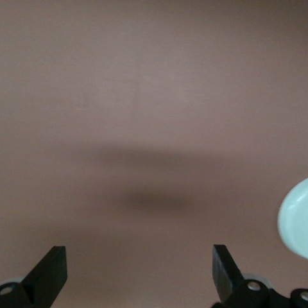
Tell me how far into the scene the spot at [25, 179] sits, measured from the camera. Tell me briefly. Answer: I'd say 464 mm.
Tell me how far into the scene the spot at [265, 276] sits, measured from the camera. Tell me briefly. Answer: I'd say 494 mm.
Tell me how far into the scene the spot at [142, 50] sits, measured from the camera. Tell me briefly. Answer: I'd say 431 mm.
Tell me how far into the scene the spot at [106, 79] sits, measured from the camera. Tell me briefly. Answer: I'd say 439 mm.
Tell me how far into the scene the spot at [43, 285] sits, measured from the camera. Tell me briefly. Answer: I'd say 120 mm.
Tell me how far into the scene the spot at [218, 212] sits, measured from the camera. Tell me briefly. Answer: I'd say 474 mm.
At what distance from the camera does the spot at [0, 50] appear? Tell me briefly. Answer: Looks like 431 mm.
